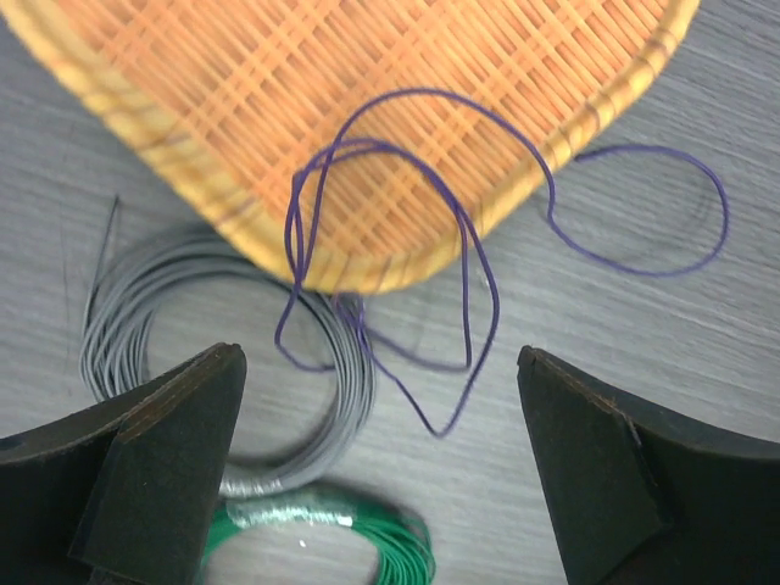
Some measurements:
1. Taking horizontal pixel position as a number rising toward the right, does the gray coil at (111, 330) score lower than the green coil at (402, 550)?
yes
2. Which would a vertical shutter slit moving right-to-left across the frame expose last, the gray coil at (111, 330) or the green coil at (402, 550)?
the gray coil
